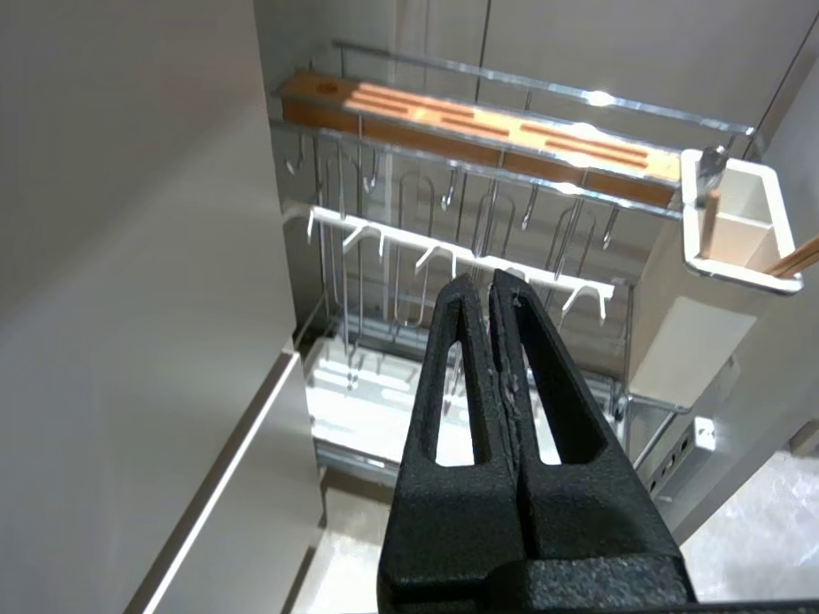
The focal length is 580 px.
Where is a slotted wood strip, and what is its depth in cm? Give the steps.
Position in the image: (327, 103)
Endpoints: (282, 88), (678, 178)
Size in pixels = √((678 - 282)² + (178 - 88)²) = 406 px
Physical size ≈ 35.1 cm
Distance = focal length · physical size / size in pixels = 580 · 35.1 / 406 = 50.1 cm
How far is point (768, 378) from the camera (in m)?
0.452
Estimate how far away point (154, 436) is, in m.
0.320
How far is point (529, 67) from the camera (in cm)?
65.0
